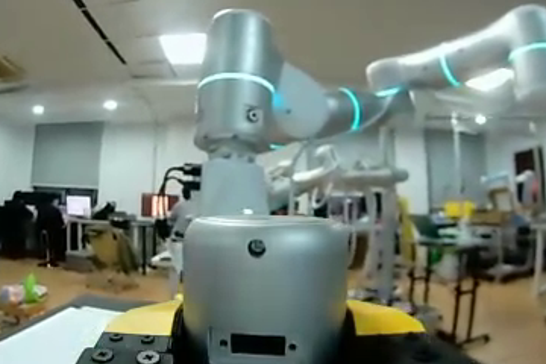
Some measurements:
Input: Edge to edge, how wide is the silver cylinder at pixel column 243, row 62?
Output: approximately 9.1cm
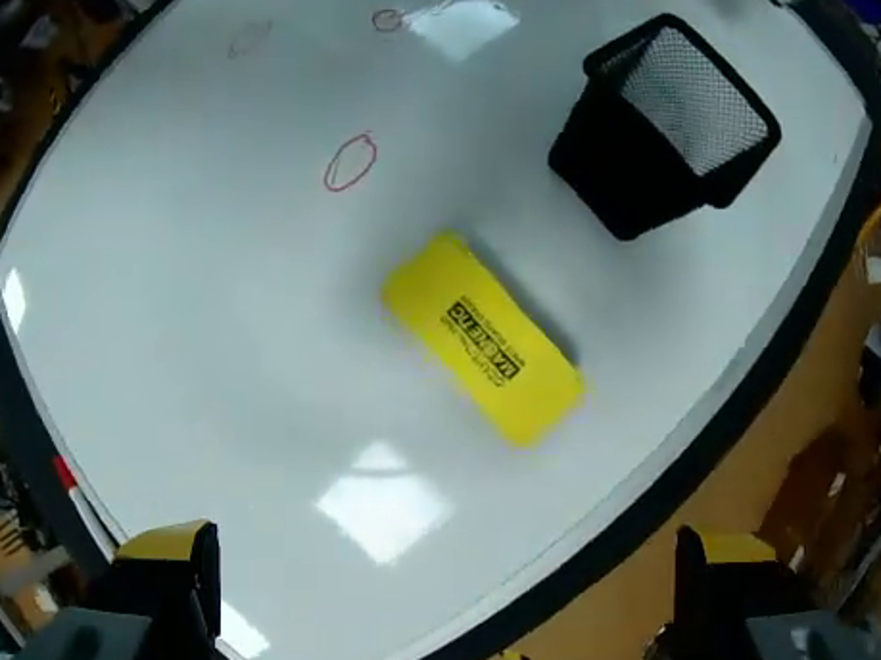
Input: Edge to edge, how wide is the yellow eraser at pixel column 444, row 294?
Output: approximately 4.6cm
